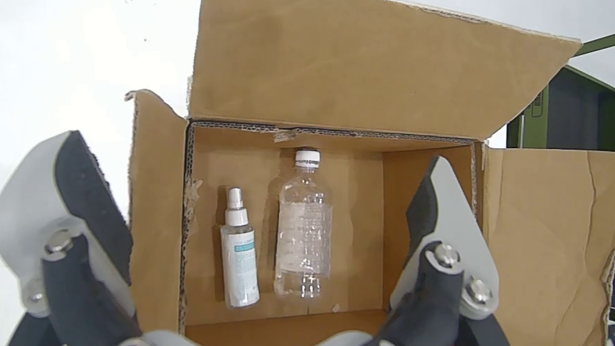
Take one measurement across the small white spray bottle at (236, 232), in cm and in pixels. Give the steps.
Actual span ≈ 13.7 cm
Edges: (233, 187), (243, 307)
Span in the image = √((243 − 233)² + (307 − 187)²) = 120 px
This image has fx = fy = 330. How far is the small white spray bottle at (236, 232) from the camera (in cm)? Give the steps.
Distance from the camera = focal length × actual span / span in the image = 330 × 13.7 / 120 = 37.7 cm
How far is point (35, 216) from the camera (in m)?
0.080
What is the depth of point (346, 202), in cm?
46.2
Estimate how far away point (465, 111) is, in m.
0.294
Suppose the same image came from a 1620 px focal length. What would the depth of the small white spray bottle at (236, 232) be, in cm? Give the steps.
Distance from the camera = focal length × actual span / span in the image = 1620 × 13.7 / 120 = 184.9 cm
